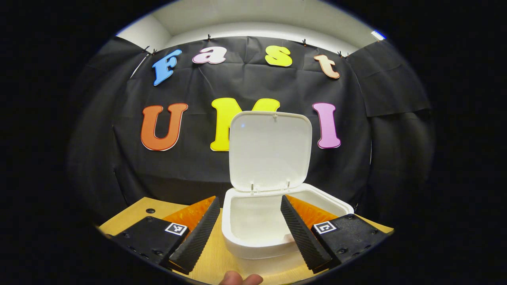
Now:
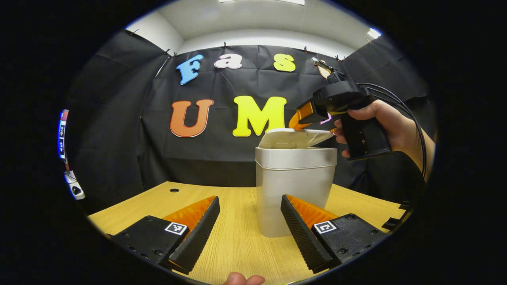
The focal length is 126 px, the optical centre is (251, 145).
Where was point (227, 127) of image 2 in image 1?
[203, 139]
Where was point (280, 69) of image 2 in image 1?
[273, 64]
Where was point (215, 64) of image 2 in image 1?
[194, 59]
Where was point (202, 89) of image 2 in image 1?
[176, 91]
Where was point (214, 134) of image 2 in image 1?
[188, 148]
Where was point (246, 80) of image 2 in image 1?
[230, 77]
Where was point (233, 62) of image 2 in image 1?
[215, 56]
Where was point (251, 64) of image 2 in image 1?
[237, 57]
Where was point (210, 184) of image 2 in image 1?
[188, 205]
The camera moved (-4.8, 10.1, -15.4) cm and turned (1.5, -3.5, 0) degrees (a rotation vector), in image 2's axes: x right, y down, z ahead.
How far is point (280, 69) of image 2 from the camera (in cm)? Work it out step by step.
Same point in image 1: (273, 64)
Lens distortion: too large to triangulate
Depth by eye ≈ 78.6 cm
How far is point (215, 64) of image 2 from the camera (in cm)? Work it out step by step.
Same point in image 1: (194, 59)
Lens distortion: too large to triangulate
Depth by eye ≈ 74.2 cm
